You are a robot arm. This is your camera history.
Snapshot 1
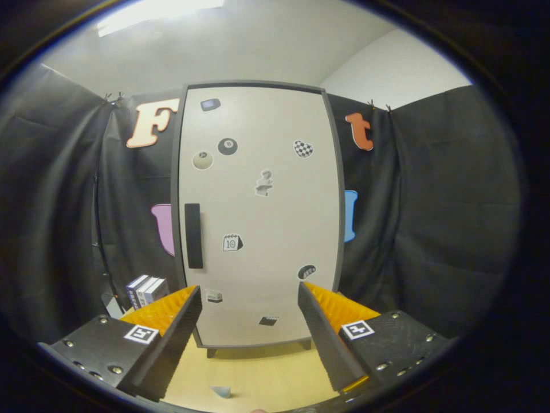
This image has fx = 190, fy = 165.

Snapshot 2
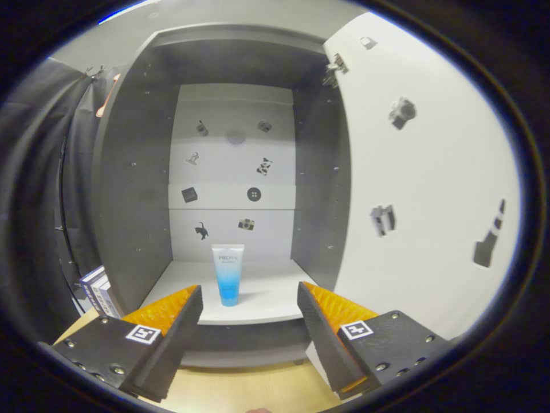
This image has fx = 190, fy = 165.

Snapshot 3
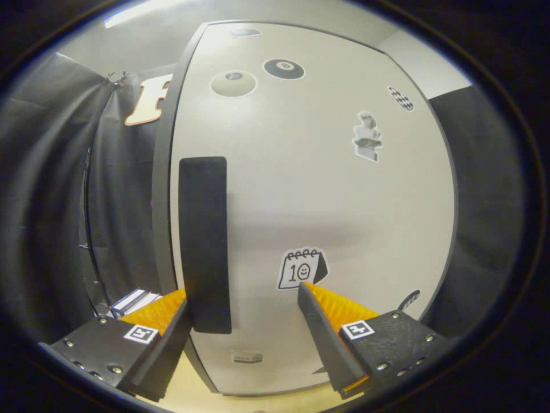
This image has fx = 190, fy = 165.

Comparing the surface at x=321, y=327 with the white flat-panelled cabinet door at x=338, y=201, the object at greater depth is the white flat-panelled cabinet door at x=338, y=201.
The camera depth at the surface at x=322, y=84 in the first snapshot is 2022 mm.
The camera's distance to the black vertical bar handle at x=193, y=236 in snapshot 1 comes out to 350 mm.
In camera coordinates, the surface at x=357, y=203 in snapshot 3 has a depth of 155 mm.
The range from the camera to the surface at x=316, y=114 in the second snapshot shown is 389 mm.
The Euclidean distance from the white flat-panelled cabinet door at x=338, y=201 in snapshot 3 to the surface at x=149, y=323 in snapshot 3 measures 167 mm.
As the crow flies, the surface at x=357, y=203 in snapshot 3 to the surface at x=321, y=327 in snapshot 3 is 116 mm.
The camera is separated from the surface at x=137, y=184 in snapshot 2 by 265 mm.
